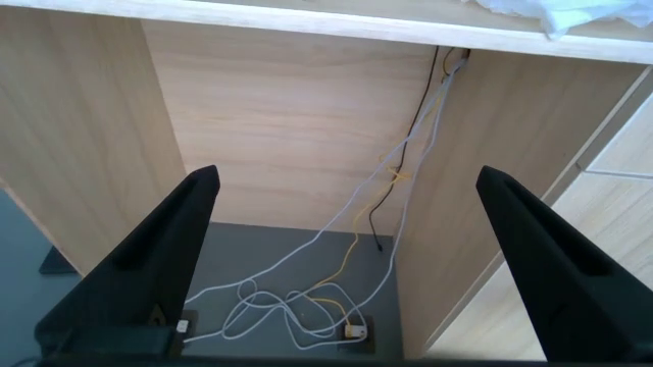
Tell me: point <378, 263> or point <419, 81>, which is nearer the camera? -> point <419, 81>
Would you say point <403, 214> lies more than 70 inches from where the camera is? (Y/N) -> N
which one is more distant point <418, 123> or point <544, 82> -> point <418, 123>
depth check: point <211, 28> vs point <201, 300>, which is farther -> point <201, 300>
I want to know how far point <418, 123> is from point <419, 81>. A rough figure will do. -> 4 inches
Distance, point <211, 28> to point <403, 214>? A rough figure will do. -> 30 inches
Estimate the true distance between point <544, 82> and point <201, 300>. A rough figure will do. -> 41 inches
